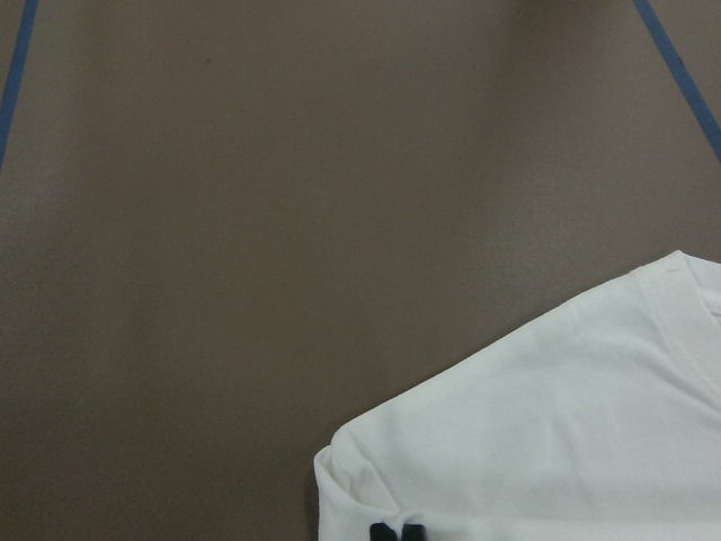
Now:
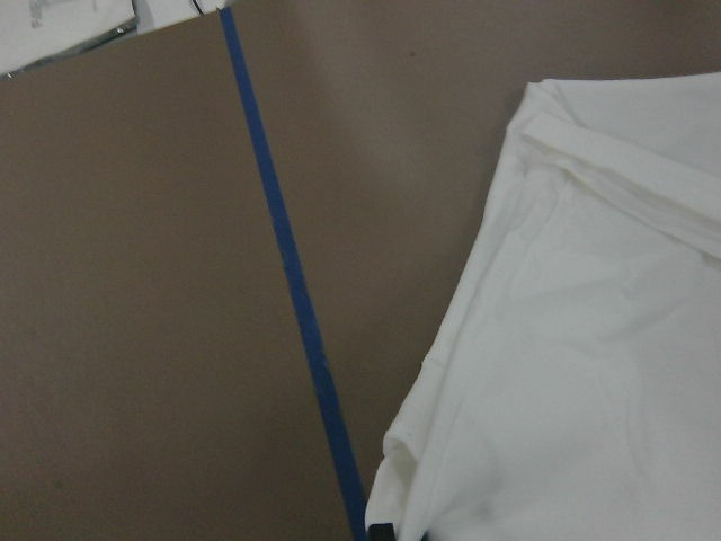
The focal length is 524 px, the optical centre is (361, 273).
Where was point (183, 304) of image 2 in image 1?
out of view
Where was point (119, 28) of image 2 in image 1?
out of view
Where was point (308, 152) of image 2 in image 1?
[49, 140]
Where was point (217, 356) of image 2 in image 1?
out of view
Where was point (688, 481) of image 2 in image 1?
out of view
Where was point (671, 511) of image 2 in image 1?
out of view
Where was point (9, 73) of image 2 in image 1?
out of view
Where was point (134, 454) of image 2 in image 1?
out of view
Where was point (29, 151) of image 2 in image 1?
out of view
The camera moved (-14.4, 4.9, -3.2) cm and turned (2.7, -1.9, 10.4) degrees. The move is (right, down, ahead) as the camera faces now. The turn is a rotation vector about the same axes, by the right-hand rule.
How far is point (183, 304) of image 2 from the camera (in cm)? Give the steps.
Match in image 1: out of view, so can't triangulate
Depth: about 30.1 cm
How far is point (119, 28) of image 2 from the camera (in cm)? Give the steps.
Match in image 1: out of view, so can't triangulate
Depth: about 60.1 cm
